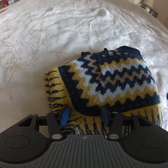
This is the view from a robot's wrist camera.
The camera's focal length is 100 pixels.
What is the range offset of point (12,90) behind point (42,143) (metres)? Answer in JSON.
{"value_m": 0.11}
What is the range offset of the cream floral bedspread at (47,38) behind the small knitted sweater at (111,82) (metres)? Answer in JSON.
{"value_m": 0.09}
What is the range offset of point (26,21) behind point (34,97) (metres)? Answer in JSON.
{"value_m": 0.13}
